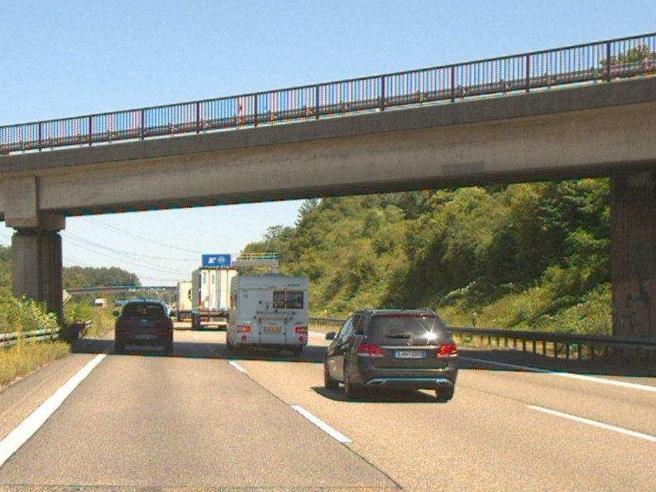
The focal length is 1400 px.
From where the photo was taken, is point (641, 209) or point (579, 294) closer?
point (641, 209)

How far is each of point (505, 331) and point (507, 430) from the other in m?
35.9

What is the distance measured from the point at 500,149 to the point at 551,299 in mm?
26525

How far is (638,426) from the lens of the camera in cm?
1859

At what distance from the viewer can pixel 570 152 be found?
3672cm

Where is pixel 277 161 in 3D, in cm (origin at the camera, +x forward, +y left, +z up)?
(4217, 151, 242)

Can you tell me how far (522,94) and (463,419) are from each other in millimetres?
18199

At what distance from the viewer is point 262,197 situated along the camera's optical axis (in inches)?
2032

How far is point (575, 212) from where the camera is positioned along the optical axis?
68759mm

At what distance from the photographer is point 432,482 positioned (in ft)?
41.2

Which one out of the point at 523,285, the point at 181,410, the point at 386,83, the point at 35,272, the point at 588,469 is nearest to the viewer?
the point at 588,469

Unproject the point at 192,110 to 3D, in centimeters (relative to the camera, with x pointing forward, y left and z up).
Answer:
(4369, 424, 405)

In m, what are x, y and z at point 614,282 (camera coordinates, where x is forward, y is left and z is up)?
(51.18, -10.14, -1.28)

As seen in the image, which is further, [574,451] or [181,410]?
[181,410]

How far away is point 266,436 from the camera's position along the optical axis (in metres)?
16.8

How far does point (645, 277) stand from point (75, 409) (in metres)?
30.8

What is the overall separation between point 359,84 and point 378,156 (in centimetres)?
201

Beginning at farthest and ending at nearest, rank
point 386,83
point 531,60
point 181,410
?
point 386,83, point 531,60, point 181,410

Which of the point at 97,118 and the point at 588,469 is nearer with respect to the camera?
the point at 588,469

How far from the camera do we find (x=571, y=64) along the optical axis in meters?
36.0

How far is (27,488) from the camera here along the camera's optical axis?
38.0 feet

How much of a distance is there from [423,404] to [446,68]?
17.2 meters

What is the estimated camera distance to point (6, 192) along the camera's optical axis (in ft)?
161
